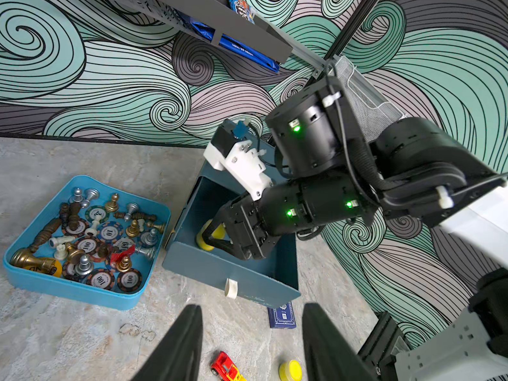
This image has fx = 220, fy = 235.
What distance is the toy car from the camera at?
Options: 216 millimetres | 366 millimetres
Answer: 366 millimetres
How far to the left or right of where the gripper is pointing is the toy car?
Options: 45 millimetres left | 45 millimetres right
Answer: 45 millimetres left
